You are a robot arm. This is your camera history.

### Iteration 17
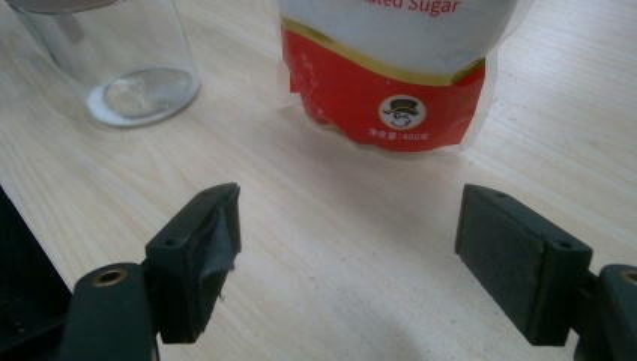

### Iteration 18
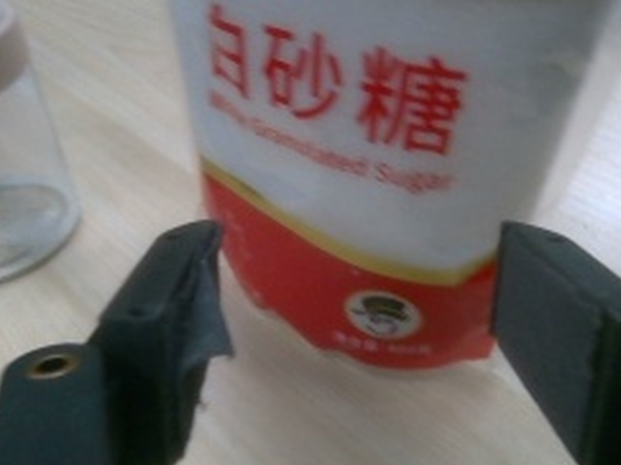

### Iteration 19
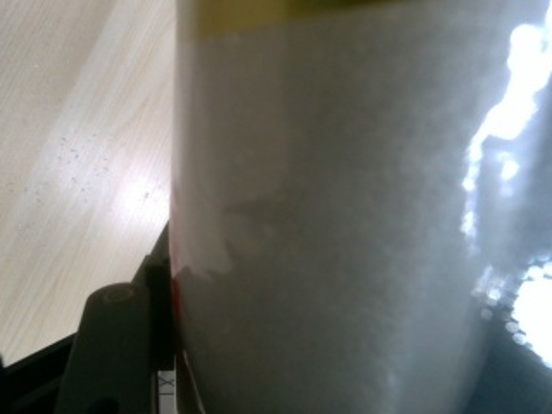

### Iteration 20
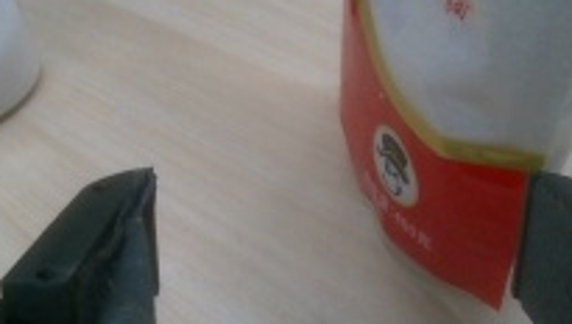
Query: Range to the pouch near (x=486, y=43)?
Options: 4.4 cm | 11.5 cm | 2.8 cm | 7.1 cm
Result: 11.5 cm
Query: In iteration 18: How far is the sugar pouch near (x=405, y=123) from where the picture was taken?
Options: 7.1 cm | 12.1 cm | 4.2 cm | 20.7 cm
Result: 12.1 cm
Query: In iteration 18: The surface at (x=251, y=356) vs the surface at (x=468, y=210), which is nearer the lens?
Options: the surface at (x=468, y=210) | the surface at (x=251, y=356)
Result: the surface at (x=468, y=210)
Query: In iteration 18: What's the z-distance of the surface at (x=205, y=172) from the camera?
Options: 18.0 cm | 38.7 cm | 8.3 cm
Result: 18.0 cm
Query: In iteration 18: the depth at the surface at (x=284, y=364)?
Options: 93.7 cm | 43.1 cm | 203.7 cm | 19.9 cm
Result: 19.9 cm
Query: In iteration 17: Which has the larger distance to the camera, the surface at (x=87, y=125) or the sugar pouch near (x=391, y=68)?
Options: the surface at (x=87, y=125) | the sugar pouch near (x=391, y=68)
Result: the surface at (x=87, y=125)
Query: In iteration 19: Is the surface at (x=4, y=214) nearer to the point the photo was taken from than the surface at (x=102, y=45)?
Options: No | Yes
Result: Yes
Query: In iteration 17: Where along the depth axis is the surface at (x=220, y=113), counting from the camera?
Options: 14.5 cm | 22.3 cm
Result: 22.3 cm
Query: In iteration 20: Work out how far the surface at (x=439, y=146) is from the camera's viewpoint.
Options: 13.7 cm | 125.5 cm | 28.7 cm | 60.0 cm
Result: 13.7 cm
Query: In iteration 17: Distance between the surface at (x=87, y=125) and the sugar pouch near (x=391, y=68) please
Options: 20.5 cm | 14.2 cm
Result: 20.5 cm
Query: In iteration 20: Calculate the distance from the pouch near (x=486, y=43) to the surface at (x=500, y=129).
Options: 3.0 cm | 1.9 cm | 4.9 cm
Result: 1.9 cm
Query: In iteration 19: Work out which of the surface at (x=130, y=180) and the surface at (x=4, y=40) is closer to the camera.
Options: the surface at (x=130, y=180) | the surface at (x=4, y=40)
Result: the surface at (x=4, y=40)
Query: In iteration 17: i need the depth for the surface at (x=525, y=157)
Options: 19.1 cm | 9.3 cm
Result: 19.1 cm
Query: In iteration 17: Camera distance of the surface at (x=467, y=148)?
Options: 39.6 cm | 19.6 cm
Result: 19.6 cm
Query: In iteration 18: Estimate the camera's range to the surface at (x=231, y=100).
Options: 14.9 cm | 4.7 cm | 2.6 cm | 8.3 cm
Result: 14.9 cm
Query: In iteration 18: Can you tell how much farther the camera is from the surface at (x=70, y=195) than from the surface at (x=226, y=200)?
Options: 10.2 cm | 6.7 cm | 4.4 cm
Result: 6.7 cm
